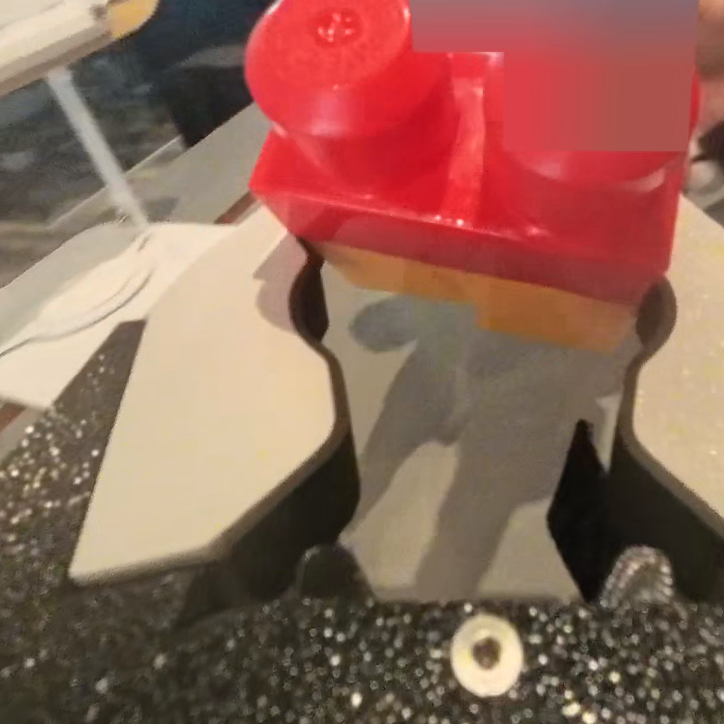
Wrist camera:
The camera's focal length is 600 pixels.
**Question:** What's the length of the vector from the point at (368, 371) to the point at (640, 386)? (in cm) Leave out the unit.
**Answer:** 24.5

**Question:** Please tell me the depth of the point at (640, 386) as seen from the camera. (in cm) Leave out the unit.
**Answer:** 7.6

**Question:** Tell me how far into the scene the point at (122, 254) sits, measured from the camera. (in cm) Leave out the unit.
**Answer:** 50.1

